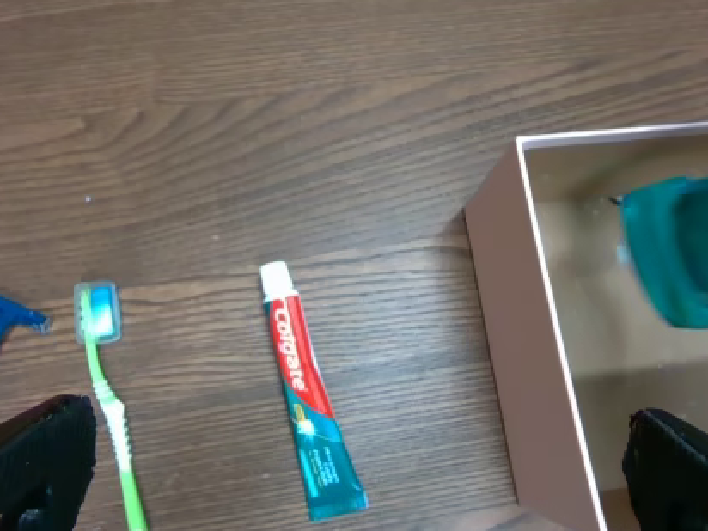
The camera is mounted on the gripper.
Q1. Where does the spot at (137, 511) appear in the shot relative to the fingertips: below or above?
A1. Below.

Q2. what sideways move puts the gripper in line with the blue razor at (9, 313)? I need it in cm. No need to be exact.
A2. 20 left

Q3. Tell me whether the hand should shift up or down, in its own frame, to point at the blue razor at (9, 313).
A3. down

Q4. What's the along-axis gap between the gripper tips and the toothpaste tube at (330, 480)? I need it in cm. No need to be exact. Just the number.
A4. 14

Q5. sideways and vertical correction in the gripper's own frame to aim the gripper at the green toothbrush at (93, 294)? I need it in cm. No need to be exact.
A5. 15 left and 10 down

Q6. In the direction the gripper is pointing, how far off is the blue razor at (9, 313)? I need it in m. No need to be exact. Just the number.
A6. 0.20

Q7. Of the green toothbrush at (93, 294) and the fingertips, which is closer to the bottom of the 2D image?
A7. The fingertips.

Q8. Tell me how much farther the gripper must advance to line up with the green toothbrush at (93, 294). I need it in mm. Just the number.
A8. 205

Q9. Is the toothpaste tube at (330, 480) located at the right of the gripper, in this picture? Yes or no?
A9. No.

